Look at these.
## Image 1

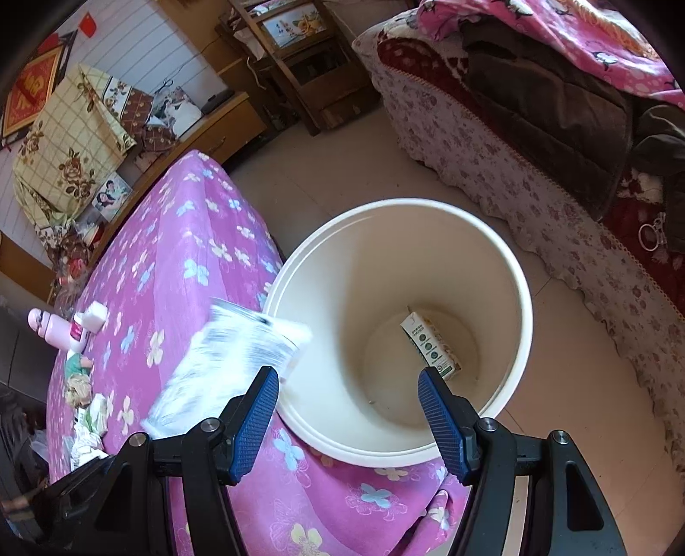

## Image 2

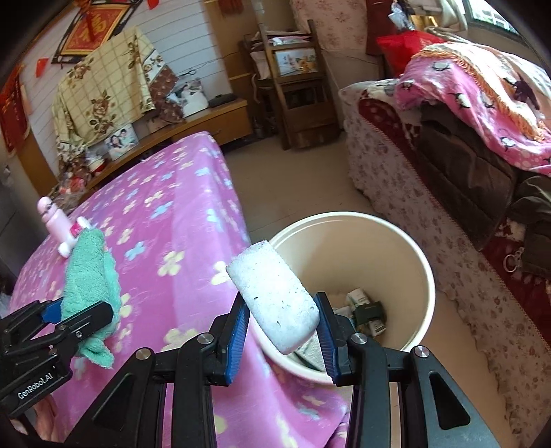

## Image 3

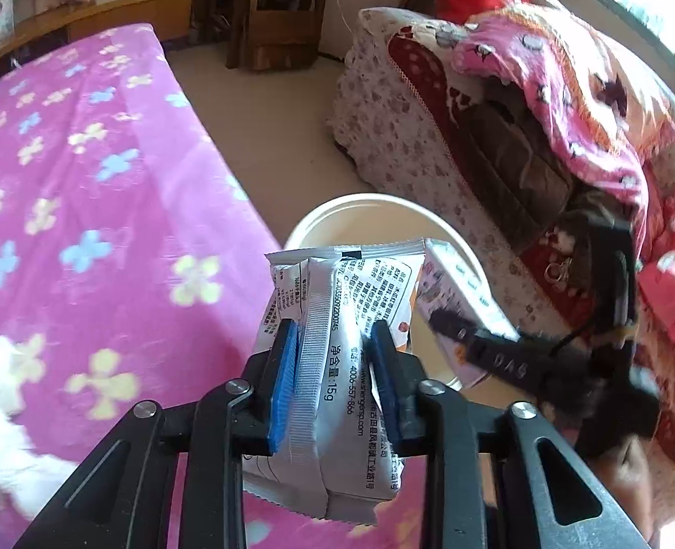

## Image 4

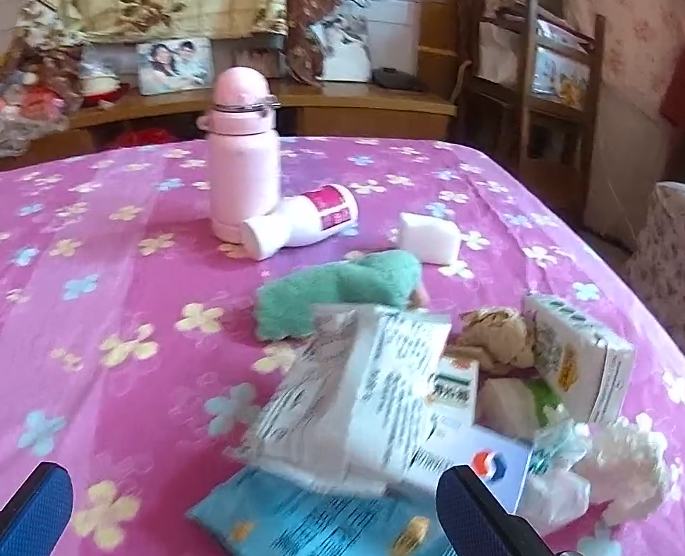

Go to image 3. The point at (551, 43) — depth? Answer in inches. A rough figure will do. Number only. 14
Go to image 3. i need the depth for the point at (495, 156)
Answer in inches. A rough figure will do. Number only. 19
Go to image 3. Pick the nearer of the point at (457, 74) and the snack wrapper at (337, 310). snack wrapper at (337, 310)
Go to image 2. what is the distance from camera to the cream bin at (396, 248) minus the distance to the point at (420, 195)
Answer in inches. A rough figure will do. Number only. -7
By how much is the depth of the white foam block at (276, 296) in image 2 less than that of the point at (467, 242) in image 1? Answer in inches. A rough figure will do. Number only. 6
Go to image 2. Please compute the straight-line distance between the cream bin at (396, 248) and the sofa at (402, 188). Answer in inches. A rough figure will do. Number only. 14
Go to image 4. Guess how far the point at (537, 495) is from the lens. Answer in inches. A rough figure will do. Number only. 8
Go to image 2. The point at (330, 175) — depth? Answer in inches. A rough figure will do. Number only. 42
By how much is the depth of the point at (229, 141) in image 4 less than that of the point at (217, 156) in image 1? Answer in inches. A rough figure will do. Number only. 33
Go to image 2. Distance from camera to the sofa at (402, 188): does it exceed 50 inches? no
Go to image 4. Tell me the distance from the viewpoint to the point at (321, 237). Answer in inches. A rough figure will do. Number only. 16
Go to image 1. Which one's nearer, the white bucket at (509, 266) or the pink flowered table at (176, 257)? white bucket
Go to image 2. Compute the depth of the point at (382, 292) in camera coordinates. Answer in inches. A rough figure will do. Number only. 16
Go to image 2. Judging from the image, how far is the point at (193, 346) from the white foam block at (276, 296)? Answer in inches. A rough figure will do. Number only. 2
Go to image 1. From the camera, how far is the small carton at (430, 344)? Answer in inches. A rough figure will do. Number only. 15
